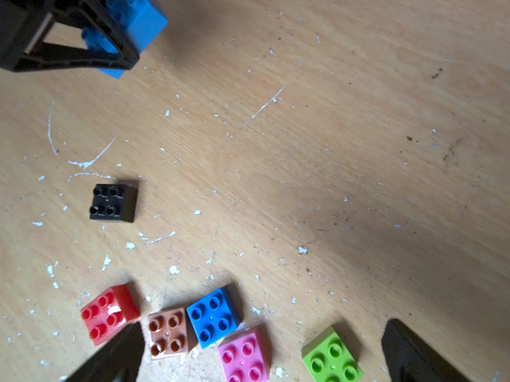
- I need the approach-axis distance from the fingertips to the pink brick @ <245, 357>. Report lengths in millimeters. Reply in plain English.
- The pink brick @ <245, 357> lies ahead of the gripper tips, along the gripper axis, by 54 millimeters.
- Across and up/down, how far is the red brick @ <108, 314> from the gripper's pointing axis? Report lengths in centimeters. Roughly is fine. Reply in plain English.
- The in-plane displacement from the gripper axis to the red brick @ <108, 314> amounts to 12 centimeters to the left and 9 centimeters down.
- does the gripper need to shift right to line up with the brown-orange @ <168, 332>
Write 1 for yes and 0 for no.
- 0
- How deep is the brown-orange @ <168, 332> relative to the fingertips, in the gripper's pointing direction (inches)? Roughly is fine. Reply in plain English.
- The forward distance from the fingertips along the gripper's axis to the brown-orange @ <168, 332> is 3 inches.
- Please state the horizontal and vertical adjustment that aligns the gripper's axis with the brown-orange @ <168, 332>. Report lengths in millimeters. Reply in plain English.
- The alignment correction needed for the brown-orange @ <168, 332> in the gripper's frame is 71 millimeters to the left and 94 millimeters down.
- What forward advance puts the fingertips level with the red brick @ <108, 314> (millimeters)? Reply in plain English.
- The forward distance from the fingertips along the gripper's axis to the red brick @ <108, 314> is 79 millimeters.
